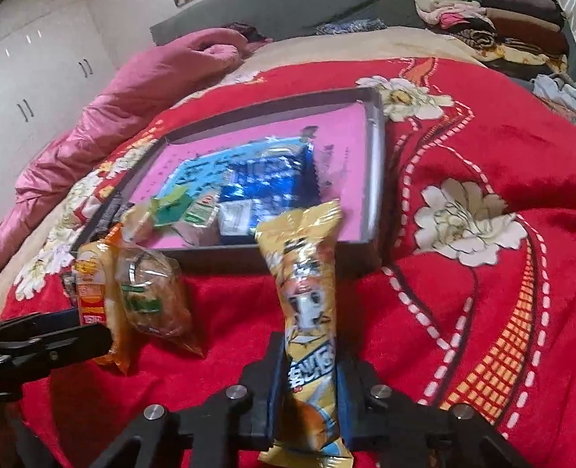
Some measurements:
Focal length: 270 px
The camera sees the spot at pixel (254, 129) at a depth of 12.5 inches.
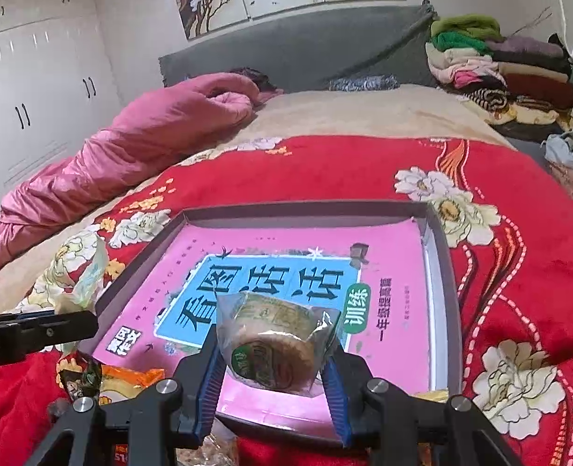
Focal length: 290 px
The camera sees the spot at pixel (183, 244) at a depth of 13.3 inches.
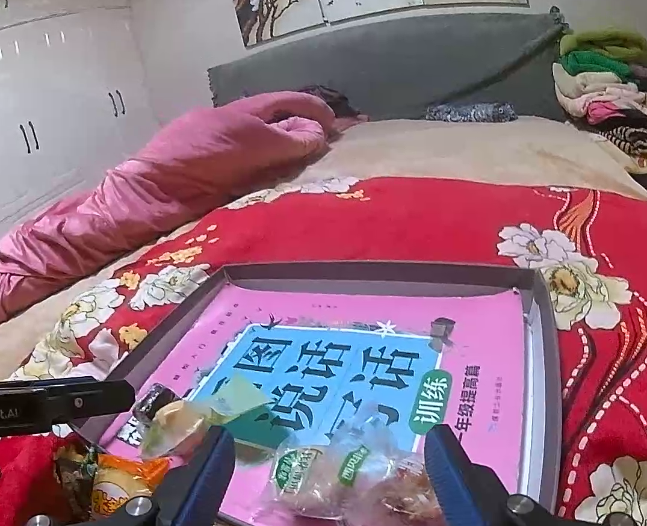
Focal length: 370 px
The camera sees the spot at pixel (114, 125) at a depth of 92.9 inches.
